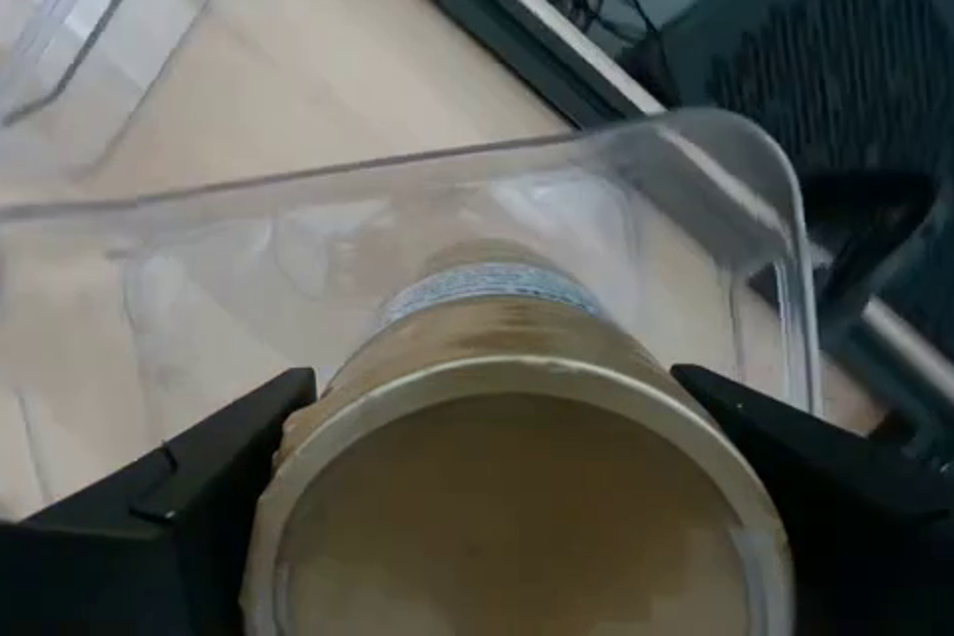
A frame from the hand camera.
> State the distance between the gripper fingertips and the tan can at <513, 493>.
About 3.7 cm.
